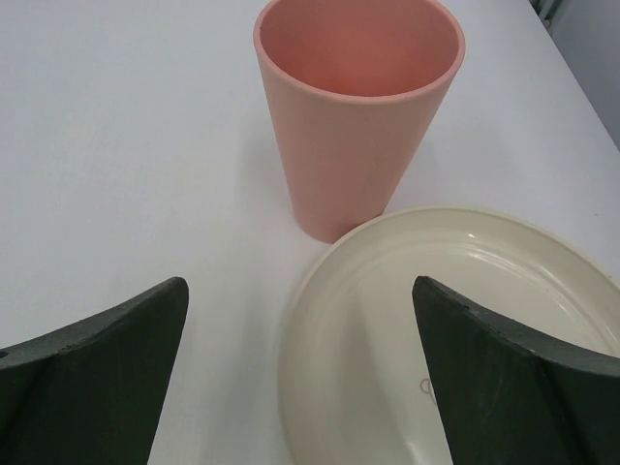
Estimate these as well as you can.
- the surface at [420, 269] distance from viewpoint: 0.236 metres
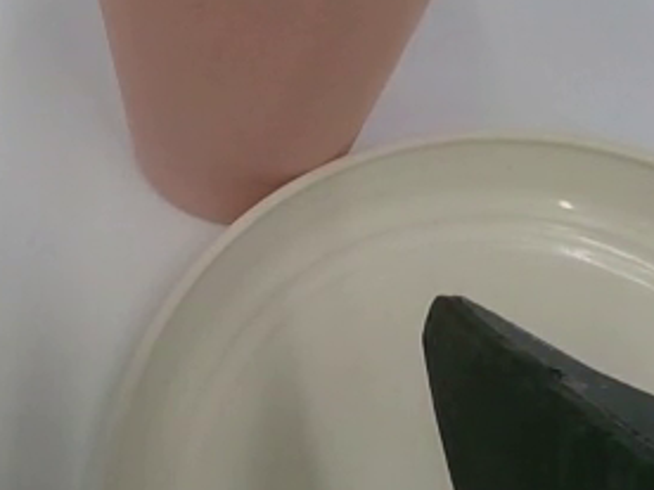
- the surface at [5, 363] distance from viewpoint: 0.222 metres
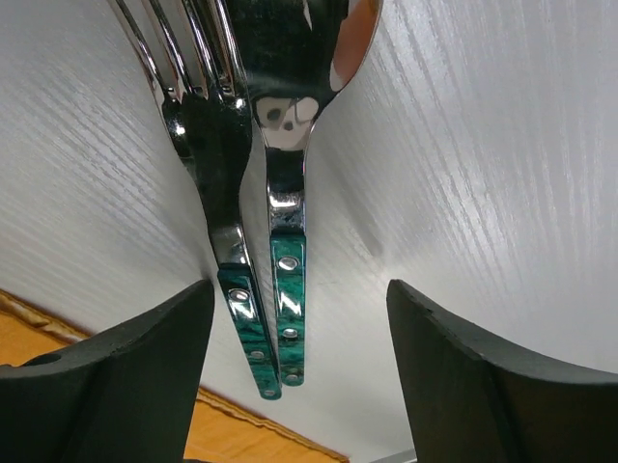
- the surface at [360, 443] distance from viewpoint: 0.304 metres
